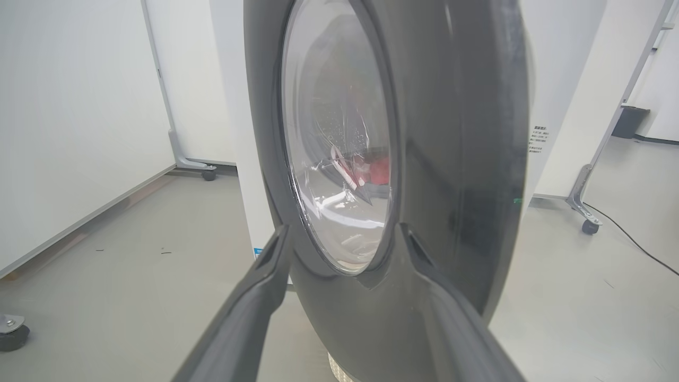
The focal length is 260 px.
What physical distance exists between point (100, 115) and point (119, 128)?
0.186 ft

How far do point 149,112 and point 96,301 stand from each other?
529 millimetres

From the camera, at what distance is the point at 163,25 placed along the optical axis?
0.699 m

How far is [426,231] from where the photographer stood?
10.4 cm

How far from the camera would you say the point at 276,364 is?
0.434 metres

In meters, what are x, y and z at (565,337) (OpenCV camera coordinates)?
(0.460, 0.314, 0.509)

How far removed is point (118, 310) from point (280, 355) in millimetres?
330

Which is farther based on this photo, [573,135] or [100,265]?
[573,135]

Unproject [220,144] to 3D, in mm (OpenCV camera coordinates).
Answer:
(-396, -131, 870)

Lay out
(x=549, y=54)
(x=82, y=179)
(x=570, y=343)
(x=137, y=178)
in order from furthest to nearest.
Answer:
(x=137, y=178), (x=82, y=179), (x=570, y=343), (x=549, y=54)

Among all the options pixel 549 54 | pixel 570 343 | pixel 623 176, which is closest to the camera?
pixel 549 54

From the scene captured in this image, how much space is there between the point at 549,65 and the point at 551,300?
55.5cm

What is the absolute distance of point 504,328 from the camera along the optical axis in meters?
0.521

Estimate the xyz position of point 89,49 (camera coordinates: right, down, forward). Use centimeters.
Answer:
(-58.0, -31.3, 57.7)

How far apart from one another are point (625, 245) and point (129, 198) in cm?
153.8

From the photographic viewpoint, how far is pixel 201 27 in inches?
27.21

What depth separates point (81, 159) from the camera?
2.026ft

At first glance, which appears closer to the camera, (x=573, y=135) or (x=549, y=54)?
(x=549, y=54)

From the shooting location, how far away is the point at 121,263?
22.77 inches

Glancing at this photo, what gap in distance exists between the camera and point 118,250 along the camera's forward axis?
1.996ft

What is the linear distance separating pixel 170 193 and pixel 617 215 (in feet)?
5.134

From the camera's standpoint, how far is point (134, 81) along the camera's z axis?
0.702m

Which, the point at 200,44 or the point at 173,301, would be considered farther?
the point at 200,44
